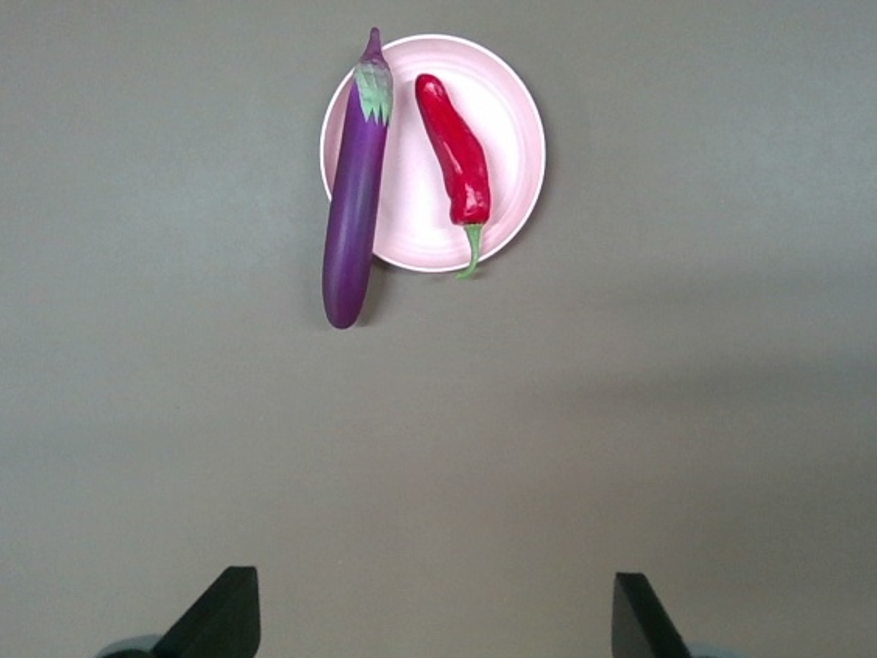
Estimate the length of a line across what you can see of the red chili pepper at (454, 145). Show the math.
Real size: about 14.2 cm
Edges: (439, 81), (478, 246)
Apparent size = sqrt((478 - 439)^2 + (246 - 81)^2) = 170 px
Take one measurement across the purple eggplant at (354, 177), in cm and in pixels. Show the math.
Real size: about 3.6 cm
Edges: (337, 175), (380, 181)
Apparent size = sqrt((380 - 337)^2 + (181 - 175)^2) = 43 px
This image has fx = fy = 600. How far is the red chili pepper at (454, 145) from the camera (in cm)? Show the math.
Depth = focal length * real size / apparent size = 600 * 14.2 / 170 = 50.1 cm
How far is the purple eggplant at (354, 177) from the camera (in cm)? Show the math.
Depth = focal length * real size / apparent size = 600 * 3.6 / 43 = 50.2 cm
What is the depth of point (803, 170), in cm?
54.5
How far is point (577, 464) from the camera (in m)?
0.617
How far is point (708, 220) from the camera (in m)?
0.558
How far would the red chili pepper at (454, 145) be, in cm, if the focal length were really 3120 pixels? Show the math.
Depth = focal length * real size / apparent size = 3120 * 14.2 / 170 = 260.6 cm
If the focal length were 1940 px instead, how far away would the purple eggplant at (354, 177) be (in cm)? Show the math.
Depth = focal length * real size / apparent size = 1940 * 3.6 / 43 = 162.4 cm
